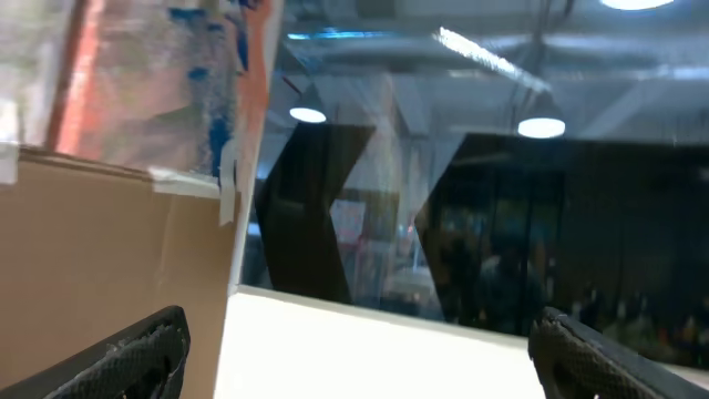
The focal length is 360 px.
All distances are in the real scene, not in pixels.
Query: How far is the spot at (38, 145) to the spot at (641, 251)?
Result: roughly 105.1 centimeters
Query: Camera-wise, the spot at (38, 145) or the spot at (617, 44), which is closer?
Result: the spot at (38, 145)
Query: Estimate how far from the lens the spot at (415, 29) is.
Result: roughly 89.3 centimeters
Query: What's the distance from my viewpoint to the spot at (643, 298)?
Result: roughly 72.8 centimeters
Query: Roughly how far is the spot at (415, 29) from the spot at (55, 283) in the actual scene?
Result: roughly 87.5 centimeters
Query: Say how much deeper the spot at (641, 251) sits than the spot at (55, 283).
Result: roughly 25.8 centimeters
